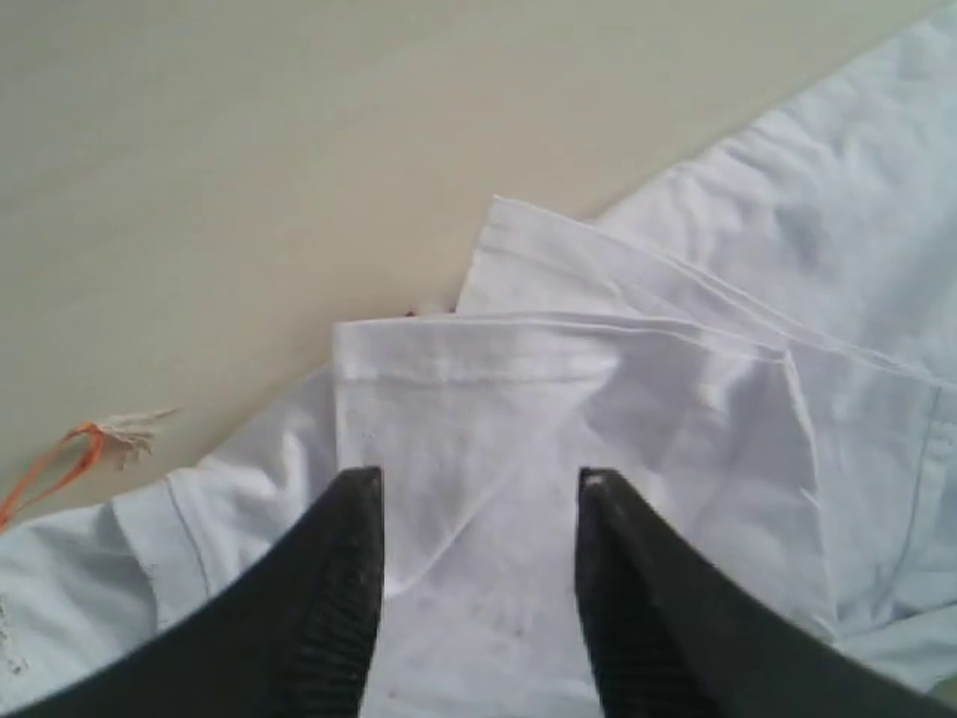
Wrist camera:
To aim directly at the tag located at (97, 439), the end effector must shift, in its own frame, down.
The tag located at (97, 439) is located 21 centimetres from the end effector's fingertips.
